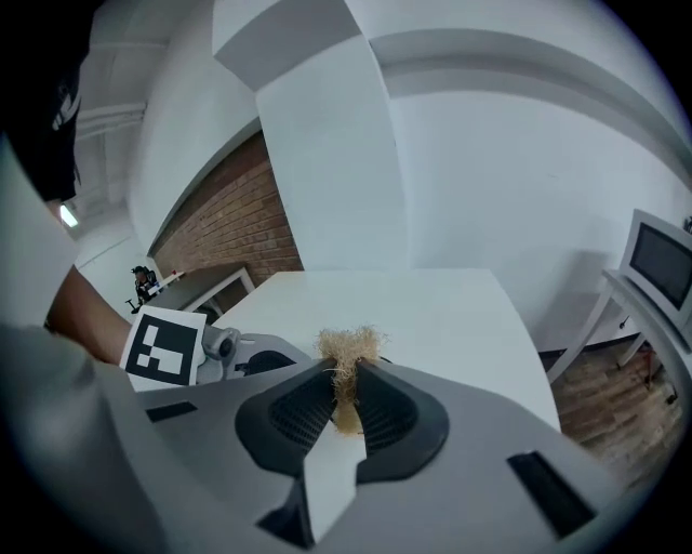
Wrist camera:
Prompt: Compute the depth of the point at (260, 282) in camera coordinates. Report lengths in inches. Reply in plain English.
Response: The point at (260, 282) is at a depth of 45.2 in.

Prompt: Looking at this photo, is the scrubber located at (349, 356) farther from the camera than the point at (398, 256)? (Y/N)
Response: N

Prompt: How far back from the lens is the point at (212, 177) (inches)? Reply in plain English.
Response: The point at (212, 177) appears at a camera distance of 31.7 in.

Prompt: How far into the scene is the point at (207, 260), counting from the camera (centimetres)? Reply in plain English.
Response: The point at (207, 260) has a depth from the camera of 131.7 cm.

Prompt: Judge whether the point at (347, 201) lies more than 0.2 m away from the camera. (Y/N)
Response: Y

